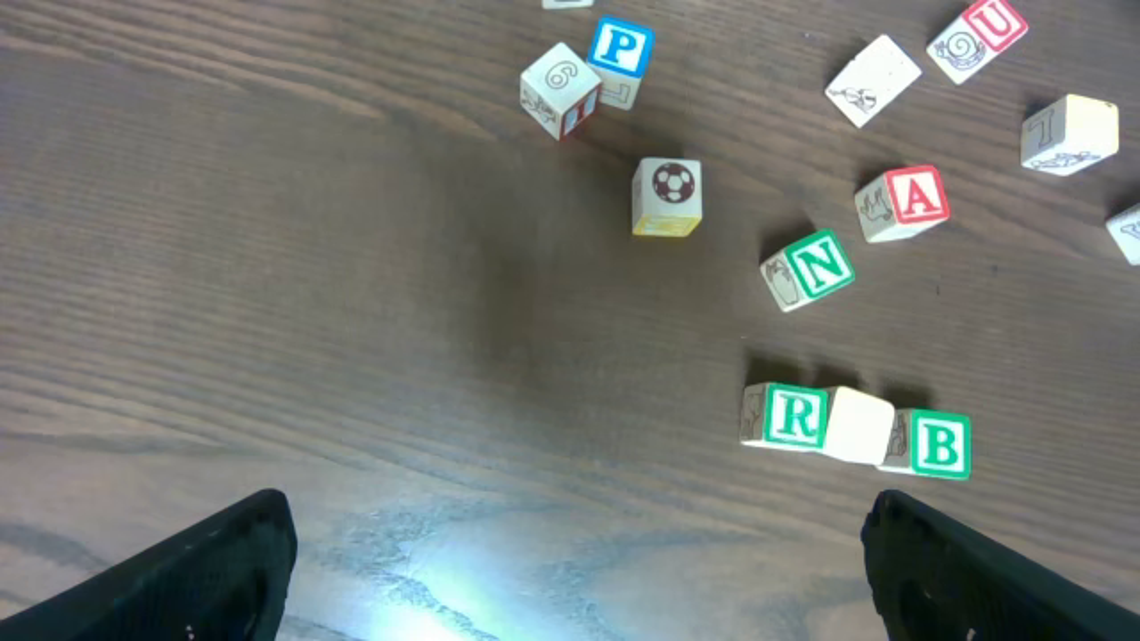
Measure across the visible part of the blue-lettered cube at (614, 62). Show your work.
Physical size ≈ 2.9 cm
Edge pixels: (590, 55), (645, 71)
Size in pixels = √((645 - 590)² + (71 - 55)²) = 57 px
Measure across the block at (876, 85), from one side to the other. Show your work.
Physical size ≈ 2.9 cm
Edge pixels: (852, 61), (891, 100)
Size in pixels = √((891 - 852)² + (100 - 61)²) = 55 px
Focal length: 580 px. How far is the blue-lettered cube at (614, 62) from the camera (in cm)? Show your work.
Distance = focal length × physical size / size in pixels = 580 × 2.9 / 57 = 29.5 cm
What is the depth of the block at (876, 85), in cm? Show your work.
Distance = focal length × physical size / size in pixels = 580 × 2.9 / 55 = 30.6 cm
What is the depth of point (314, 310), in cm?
28.8
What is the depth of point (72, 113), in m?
0.297
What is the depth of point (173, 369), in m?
0.277
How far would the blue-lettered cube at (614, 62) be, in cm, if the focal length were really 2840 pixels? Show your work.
Distance = focal length × physical size / size in pixels = 2840 × 2.9 / 57 = 144.5 cm
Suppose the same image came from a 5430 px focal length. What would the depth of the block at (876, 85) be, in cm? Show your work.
Distance = focal length × physical size / size in pixels = 5430 × 2.9 / 55 = 286.3 cm
